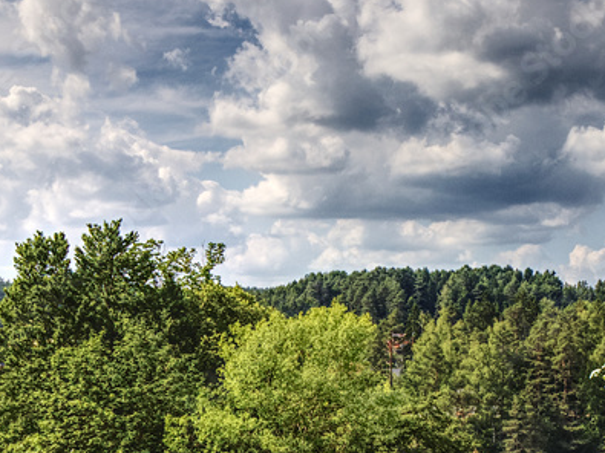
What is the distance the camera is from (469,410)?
66979 millimetres

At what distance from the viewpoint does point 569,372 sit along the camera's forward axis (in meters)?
71.7

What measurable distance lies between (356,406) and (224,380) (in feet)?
14.1

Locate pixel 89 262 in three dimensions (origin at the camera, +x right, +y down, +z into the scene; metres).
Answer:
(-7.05, 1.33, 30.65)

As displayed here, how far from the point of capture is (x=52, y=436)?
2487 centimetres

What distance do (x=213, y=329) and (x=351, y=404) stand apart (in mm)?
9189

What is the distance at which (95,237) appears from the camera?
1229 inches

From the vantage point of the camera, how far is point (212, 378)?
3380 centimetres

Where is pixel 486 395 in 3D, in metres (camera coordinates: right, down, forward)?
(15.04, 13.88, 69.55)

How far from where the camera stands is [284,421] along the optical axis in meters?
25.7

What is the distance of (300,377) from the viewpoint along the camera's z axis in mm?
26107

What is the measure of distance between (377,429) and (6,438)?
424 inches

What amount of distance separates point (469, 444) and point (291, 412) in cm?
748

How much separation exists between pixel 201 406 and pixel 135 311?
18.4ft

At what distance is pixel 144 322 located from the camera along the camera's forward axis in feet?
95.3

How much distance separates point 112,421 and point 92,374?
5.12ft

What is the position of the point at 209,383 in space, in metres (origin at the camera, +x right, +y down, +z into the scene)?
(-3.39, 5.84, 32.45)

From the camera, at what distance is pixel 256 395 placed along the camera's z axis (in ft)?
83.7
